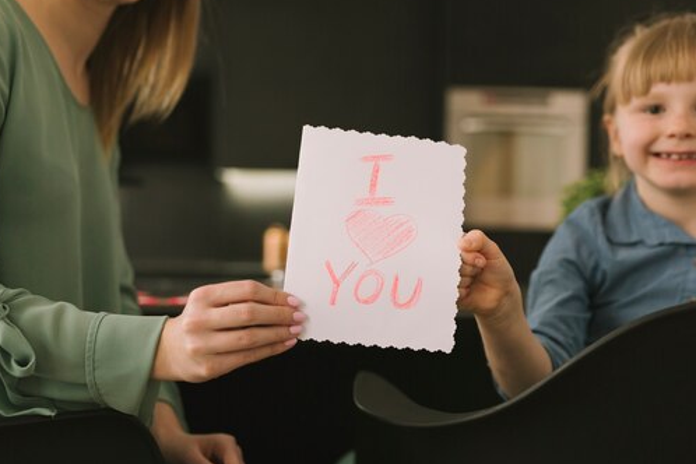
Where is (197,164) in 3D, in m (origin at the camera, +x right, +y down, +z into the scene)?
(-0.79, -0.36, 4.51)

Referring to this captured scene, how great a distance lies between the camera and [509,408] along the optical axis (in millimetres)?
592

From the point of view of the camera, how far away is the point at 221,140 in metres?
4.43

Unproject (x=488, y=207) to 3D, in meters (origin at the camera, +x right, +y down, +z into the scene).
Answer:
(0.69, -0.12, 4.15)

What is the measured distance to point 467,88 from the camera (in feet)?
13.7

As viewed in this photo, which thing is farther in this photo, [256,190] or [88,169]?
[256,190]

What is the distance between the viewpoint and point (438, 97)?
4302 mm

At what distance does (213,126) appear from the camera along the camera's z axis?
4.46 meters

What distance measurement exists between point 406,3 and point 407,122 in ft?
1.97

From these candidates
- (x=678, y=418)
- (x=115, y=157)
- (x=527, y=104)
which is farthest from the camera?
(x=527, y=104)

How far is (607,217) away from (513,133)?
9.80ft

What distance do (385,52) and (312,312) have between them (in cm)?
379

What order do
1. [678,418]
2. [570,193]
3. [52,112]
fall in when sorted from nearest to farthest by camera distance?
[678,418]
[52,112]
[570,193]

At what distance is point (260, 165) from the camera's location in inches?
174

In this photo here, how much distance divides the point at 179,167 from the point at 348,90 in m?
0.98

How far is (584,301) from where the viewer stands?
1151mm

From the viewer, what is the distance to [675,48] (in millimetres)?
1180

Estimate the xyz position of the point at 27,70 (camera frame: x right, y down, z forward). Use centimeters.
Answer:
(-35, -18, 95)

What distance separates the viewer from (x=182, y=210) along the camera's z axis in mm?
4537

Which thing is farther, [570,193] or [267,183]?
[267,183]

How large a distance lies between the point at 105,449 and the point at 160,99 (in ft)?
2.62

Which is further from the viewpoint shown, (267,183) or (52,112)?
(267,183)

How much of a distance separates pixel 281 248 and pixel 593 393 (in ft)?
11.9
